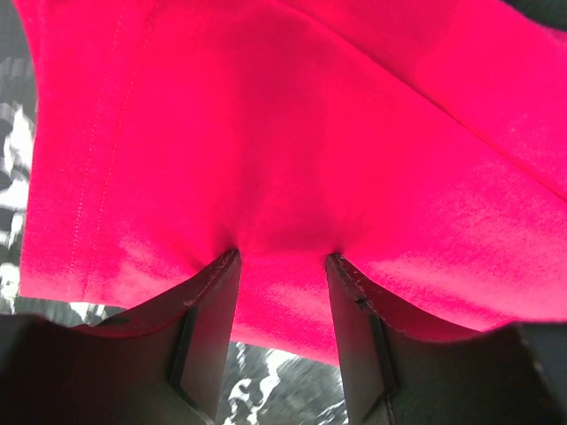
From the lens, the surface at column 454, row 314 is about 0.168 meters away.
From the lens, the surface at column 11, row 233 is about 0.145 meters away.
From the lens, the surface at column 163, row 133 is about 0.118 meters away.
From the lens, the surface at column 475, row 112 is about 0.114 meters away.
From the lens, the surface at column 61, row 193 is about 0.128 meters away.
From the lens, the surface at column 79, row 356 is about 0.042 meters away.
